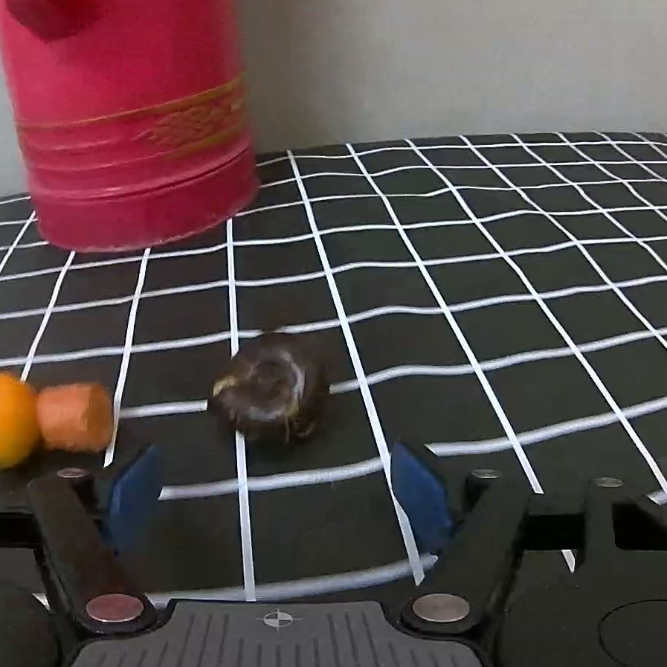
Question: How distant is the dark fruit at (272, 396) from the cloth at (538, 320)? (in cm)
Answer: 12.9 centimeters

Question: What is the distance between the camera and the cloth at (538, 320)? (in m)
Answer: 0.227 meters

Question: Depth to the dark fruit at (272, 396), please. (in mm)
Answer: 178 millimeters

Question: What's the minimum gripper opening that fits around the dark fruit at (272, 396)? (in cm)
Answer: 3.6 centimeters

